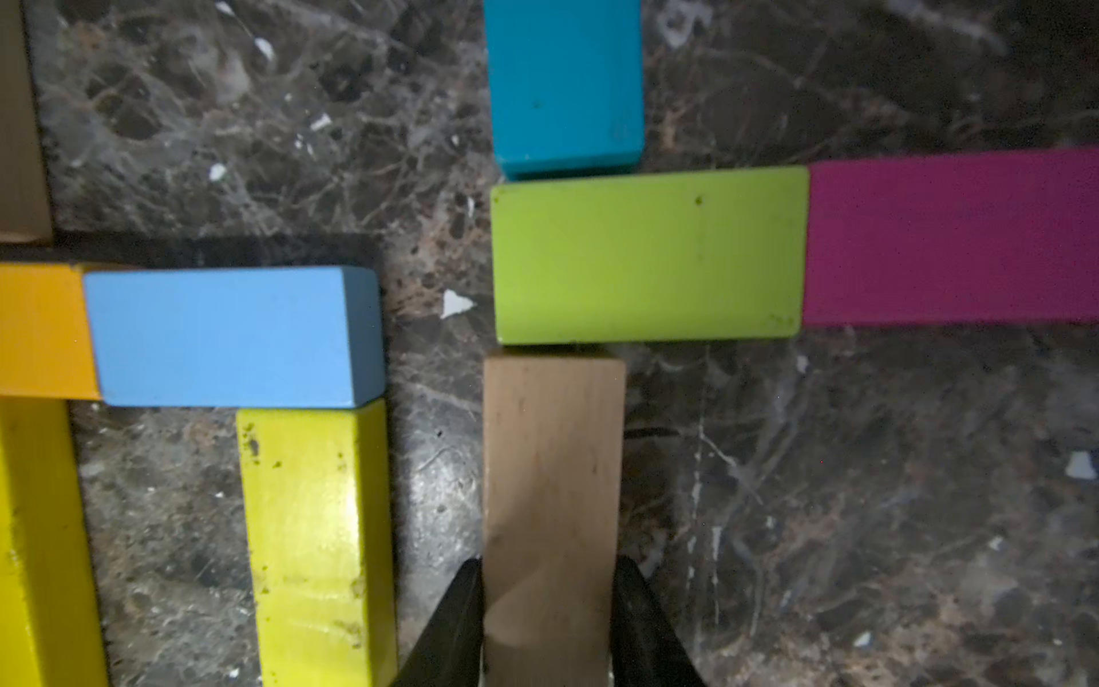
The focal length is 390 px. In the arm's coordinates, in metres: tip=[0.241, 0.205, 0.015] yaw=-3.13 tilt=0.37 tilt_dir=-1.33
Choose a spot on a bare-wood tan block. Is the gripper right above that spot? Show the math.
Bare-wood tan block: at (553, 464)
Spot straight below the gripper: (546, 573)
Offset right in the image ≈ 0.002 m
Offset up in the image ≈ 0.030 m
Image right, in the arm's axes = (cos(yaw), sin(yaw)) = (cos(-3.13), sin(-3.13)) = (-1.000, -0.012)
Image up, in the arm's axes = (-sin(yaw), cos(yaw)) = (0.012, -1.000)
Move = offset right × image right + offset up × image up = 0.002 × (-1.000, -0.012) + 0.030 × (0.012, -1.000) = (-0.002, -0.030) m
Target = tip + move = (0.241, 0.205) + (-0.002, -0.030) = (0.239, 0.175) m
Length of the move = √((-0.002)² + (-0.030)²) = 0.030 m
Lined up (within 0.02 m)? 0.030 ≥ 0.02, so no
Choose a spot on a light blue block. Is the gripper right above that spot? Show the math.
Light blue block: at (225, 335)
Spot straight below the gripper: (546, 573)
Offset right in the image ≈ -0.070 m
Offset up in the image ≈ 0.054 m
Image right, in the arm's axes = (cos(yaw), sin(yaw)) = (cos(-3.13), sin(-3.13)) = (-1.000, -0.012)
Image up, in the arm's axes = (-sin(yaw), cos(yaw)) = (0.012, -1.000)
Move = offset right × image right + offset up × image up = -0.070 × (-1.000, -0.012) + 0.054 × (0.012, -1.000) = (0.071, -0.053) m
Target = tip + move = (0.241, 0.205) + (0.071, -0.053) = (0.312, 0.152) m
Length of the move = √(0.071² + (-0.053)²) = 0.089 m
Lined up (within 0.02 m)? 0.089 ≥ 0.02, so no
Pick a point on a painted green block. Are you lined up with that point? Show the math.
Painted green block: at (648, 256)
Spot straight below the gripper: (546, 573)
Offset right in the image ≈ 0.021 m
Offset up in the image ≈ 0.070 m
Image right, in the arm's axes = (cos(yaw), sin(yaw)) = (cos(-3.13), sin(-3.13)) = (-1.000, -0.012)
Image up, in the arm's axes = (-sin(yaw), cos(yaw)) = (0.012, -1.000)
Move = offset right × image right + offset up × image up = 0.021 × (-1.000, -0.012) + 0.070 × (0.012, -1.000) = (-0.020, -0.070) m
Target = tip + move = (0.241, 0.205) + (-0.020, -0.070) = (0.221, 0.135) m
Length of the move = √((-0.020)² + (-0.070)²) = 0.073 m
Lined up (within 0.02 m)? 0.073 ≥ 0.02, so no
